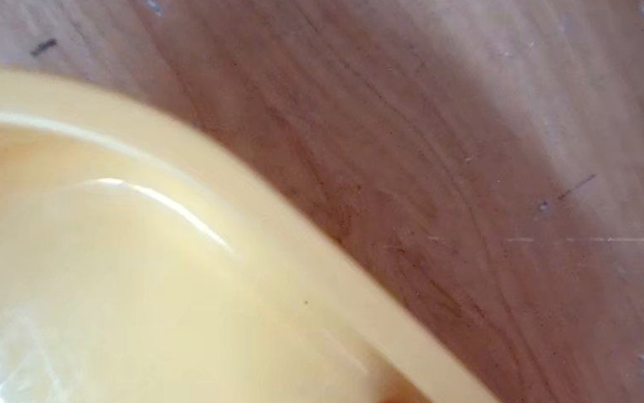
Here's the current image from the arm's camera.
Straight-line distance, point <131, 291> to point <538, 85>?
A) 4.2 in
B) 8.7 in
A
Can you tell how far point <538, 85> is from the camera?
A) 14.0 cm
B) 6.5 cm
A
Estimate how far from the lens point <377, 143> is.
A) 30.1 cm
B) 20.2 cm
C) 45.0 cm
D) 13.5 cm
D
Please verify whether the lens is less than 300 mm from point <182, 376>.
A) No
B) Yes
B
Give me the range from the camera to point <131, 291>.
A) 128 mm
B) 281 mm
A
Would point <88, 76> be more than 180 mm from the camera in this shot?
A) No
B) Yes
A
